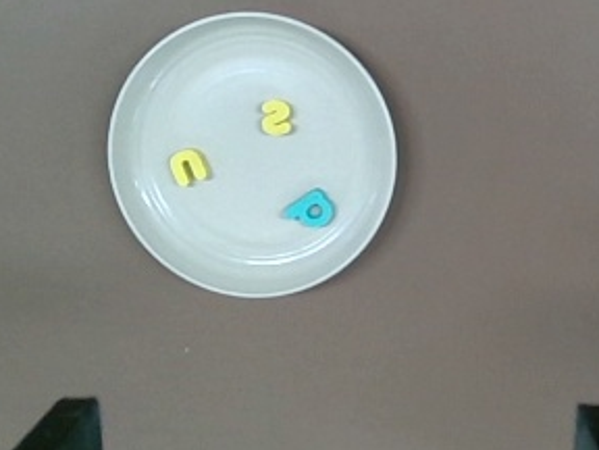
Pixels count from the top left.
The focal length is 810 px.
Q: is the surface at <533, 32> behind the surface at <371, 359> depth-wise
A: no
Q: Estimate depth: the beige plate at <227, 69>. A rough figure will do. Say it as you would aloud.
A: fifty-six centimetres
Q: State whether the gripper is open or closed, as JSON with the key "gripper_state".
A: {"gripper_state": "open"}
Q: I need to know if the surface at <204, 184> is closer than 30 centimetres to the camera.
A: no
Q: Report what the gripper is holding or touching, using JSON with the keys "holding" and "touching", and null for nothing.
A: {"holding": null, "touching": null}
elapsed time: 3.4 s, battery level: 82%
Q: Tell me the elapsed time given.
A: The elapsed time is 3.4 s.
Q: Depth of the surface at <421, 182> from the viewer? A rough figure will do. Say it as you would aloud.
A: fifty-seven centimetres
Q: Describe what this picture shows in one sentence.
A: A round, pale plate with two yellow pieces and one blue piece shaped like letters or numbers sits on a plain brownish surface, with dark gripper tips at the bottom corners.
